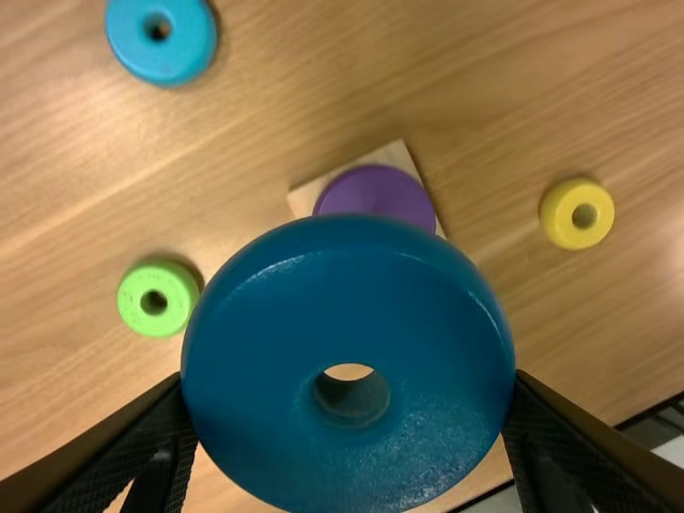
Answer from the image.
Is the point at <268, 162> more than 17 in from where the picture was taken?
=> No.
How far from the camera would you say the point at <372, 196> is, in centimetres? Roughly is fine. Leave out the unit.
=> 25
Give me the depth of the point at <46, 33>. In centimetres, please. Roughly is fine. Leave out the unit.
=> 26
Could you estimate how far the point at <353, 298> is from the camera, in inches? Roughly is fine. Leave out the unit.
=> 3
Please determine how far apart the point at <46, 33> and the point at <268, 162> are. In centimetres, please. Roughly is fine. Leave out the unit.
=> 15
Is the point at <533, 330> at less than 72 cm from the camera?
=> Yes.
